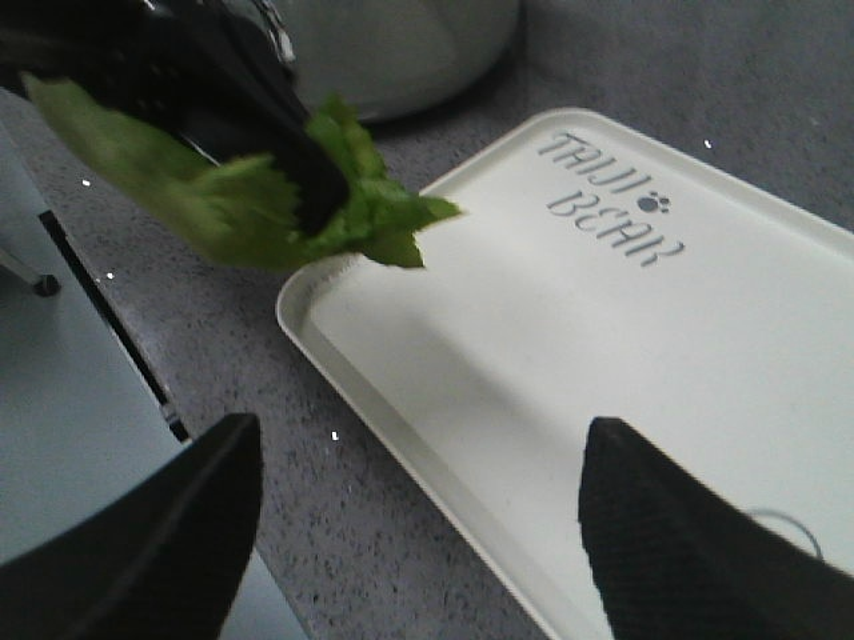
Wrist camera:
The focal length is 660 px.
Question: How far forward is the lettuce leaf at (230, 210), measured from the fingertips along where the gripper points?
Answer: approximately 10.1 centimeters

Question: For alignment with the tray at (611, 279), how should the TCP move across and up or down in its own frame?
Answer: 10.9 centimeters right, 5.4 centimeters down

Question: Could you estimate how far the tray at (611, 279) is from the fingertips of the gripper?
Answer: approximately 28.3 centimeters

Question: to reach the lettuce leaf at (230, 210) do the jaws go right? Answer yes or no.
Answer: no

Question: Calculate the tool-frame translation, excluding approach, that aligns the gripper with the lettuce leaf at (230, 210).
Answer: 5.9 centimeters left, 2.3 centimeters up

